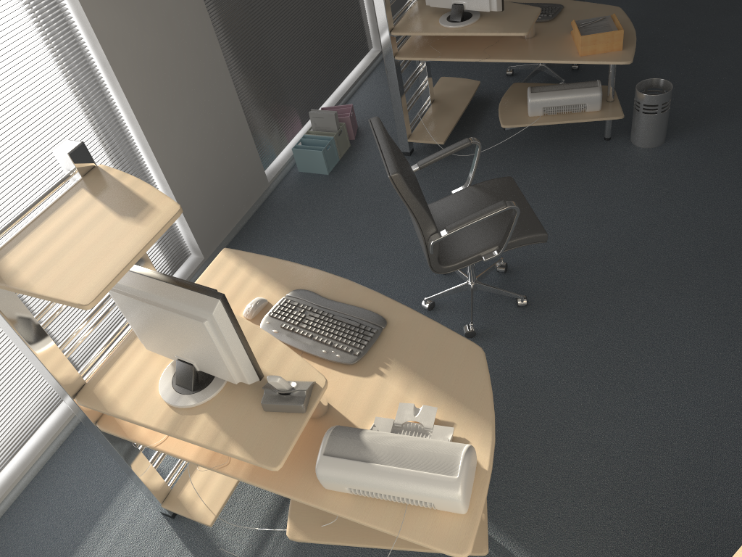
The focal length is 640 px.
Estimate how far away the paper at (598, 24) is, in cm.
361.5
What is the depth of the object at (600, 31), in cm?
360.2
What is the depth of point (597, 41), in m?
3.610
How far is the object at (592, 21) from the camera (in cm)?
368.2
